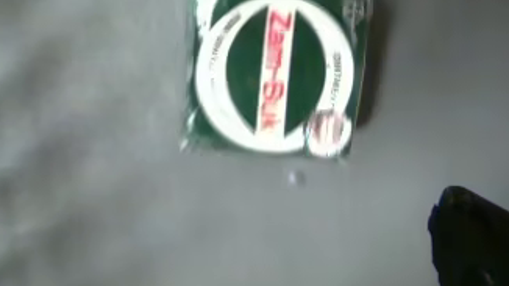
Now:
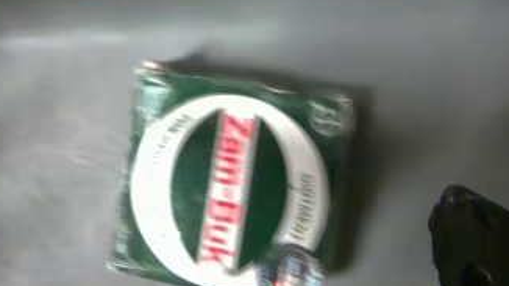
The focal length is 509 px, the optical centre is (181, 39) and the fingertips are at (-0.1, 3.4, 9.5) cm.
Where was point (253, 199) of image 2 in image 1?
[294, 77]
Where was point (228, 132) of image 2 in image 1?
[272, 25]
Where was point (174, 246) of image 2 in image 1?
[234, 121]
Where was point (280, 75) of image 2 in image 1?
out of view
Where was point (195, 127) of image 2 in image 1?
[244, 24]
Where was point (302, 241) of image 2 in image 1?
[335, 106]
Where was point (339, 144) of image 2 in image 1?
[360, 27]
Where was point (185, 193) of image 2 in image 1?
[239, 78]
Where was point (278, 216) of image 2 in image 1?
[320, 90]
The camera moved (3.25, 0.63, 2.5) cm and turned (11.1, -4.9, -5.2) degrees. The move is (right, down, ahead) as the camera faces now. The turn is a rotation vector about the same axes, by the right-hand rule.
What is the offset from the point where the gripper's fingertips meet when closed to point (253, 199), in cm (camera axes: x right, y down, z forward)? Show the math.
Same point in image 1: (294, 77)
Lens distortion: small
Corrected for the turn = (294, 77) rotated by (-11.1, 4.9, 5.2) degrees = (337, 194)
Shift in x = 337 - 253 = 84 px
Pixels from centre = 337 - 181 = 156 px
Depth = (focal length · move right - pixels from centre · move ahead) / shift = (509 · 3.25 - 156 · 2.5) / 84 = (1654.25 - 390) / 84 = 1264.25 / 84 = 15.1 cm
Right of the camera = (x - centre x) · depth / focal length = (253 - 181) · 15.1 / 509 = 2.1 cm
Down from the camera = (y - centre y) · depth / focal length = (199 - 39) · 15.1 / 509 = 4.7 cm
Offset = (right, down, depth) - fingertips = (2.1, 4.7, 15.1) - (-0.1, 3.4, 9.5) = (2.2, 1.3, 5.6) cm
Between the fingers? no
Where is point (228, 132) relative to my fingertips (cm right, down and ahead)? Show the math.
Same point in image 1: (272, 25)
Lens distortion: small
Corrected for the turn = (272, 25) rotated by (-11.1, 4.9, 5.2) degrees = (316, 136)
Shift in x = 316 - 228 = 88 px
Pixels from centre = 316 - 181 = 135 px
Depth = (focal length · move right - pixels from centre · move ahead) / shift = (509 · 3.25 - 135 · 2.5) / 88 = (1654.25 - 337.5) / 88 = 1316.75 / 88 = 15.0 cm
Right of the camera = (x - centre x) · depth / focal length = (228 - 181) · 15.0 / 509 = 1.4 cm
Down from the camera = (y - centre y) · depth / focal length = (132 - 39) · 15.0 / 509 = 2.7 cm
Offset = (right, down, depth) - fingertips = (1.4, 2.7, 15.0) - (-0.1, 3.4, 9.5) = (1.5, -0.7, 5.5) cm
Between the fingers? no
